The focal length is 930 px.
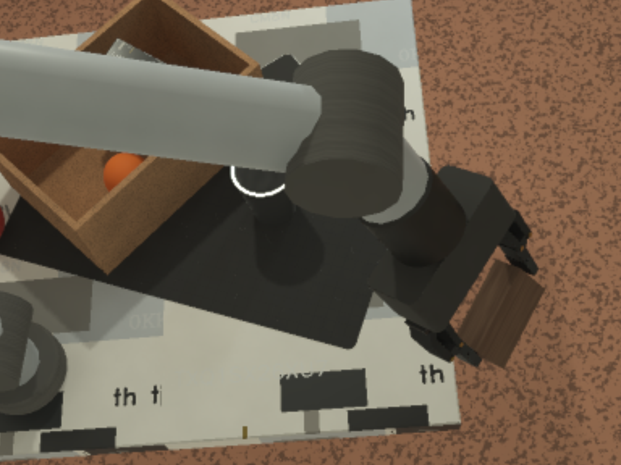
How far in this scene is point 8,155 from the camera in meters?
1.19

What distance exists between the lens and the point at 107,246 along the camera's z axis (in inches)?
44.36

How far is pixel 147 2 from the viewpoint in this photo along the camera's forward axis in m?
1.22

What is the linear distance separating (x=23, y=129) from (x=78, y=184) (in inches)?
24.90

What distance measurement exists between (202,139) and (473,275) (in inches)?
10.86

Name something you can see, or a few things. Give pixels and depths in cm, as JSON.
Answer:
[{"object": "block", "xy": [500, 312], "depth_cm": 84.8}]

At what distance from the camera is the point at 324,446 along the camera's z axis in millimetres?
1665

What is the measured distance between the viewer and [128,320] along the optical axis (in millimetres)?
1134

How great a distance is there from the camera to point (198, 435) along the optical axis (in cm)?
105.8

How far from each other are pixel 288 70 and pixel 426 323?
1.962ft

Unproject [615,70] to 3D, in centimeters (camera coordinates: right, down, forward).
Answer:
(63.5, -33.8, 196.8)

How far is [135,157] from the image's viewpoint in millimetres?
1174

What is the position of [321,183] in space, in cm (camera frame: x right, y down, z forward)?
(0.7, -3.4, 64.6)

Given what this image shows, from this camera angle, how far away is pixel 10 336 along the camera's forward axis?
1.00 metres
